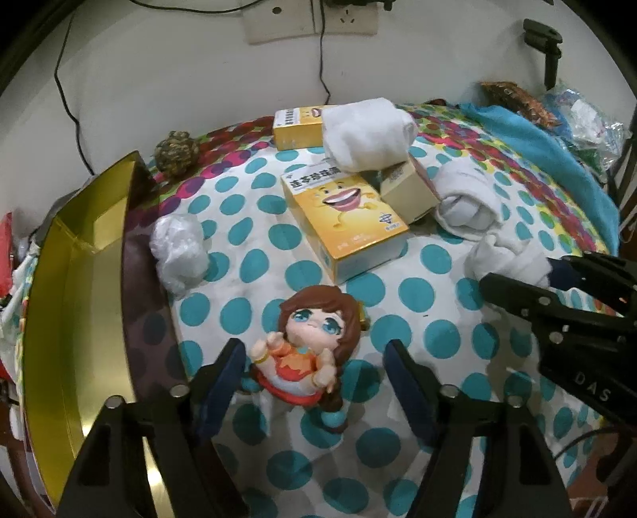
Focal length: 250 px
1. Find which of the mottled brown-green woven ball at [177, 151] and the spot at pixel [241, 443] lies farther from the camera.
The mottled brown-green woven ball at [177, 151], it's more distant.
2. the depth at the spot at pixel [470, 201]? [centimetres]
The camera is 14.2 cm from the spot at pixel [470, 201].
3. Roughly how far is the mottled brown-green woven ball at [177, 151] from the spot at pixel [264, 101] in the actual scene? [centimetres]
About 15.8 cm.
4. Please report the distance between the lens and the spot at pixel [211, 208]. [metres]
The spot at pixel [211, 208] sits about 0.198 m away.
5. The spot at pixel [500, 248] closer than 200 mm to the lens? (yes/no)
yes
